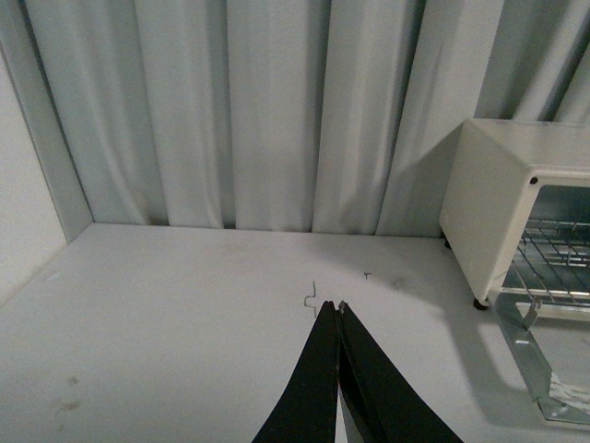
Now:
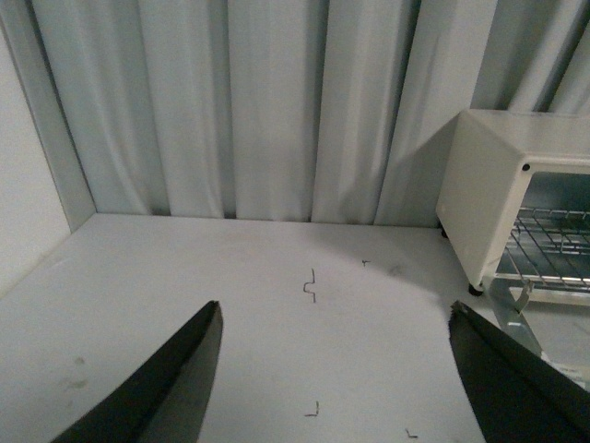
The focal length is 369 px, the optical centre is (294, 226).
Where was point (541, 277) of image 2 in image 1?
[548, 291]
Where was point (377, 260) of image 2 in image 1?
[379, 272]
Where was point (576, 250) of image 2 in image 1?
[583, 262]
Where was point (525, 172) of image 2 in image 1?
[533, 185]
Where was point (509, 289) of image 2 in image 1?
[516, 304]
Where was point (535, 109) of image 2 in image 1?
[540, 118]
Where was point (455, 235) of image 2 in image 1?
[460, 247]
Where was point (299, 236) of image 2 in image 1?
[299, 247]
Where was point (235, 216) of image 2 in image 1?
[234, 226]
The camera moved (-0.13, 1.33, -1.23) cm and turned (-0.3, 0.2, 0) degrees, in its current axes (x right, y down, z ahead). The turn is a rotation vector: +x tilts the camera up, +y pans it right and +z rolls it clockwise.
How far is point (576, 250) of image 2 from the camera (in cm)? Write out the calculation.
In image 1: (583, 262)
Lens distortion: small
Corrected for the turn = (583, 262) rotated by (0.3, -0.2, 0) degrees = (581, 260)
Disparity in y = 260 − 250 = 10 px
Pixels from centre = 260 − 226 = 34 px
Depth = (focal length × move down − pixels from centre × move ahead) / disparity = (369 × 1.33 − 34 × (-1.23)) / 10 = (490.77 − (-41.82)) / 10 = 532.59 / 10 = 53.3 cm
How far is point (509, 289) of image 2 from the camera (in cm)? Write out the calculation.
In image 1: (516, 304)
Lens distortion: small
Corrected for the turn = (516, 304) rotated by (0.3, -0.2, 0) degrees = (514, 302)
Disparity in y = 302 − 289 = 13 px
Pixels from centre = 302 − 226 = 76 px
Depth = (focal length × move down − pixels from centre × move ahead) / disparity = (369 × 1.33 − 76 × (-1.23)) / 13 = (490.77 − (-93.48)) / 13 = 584.25 / 13 = 44.9 cm
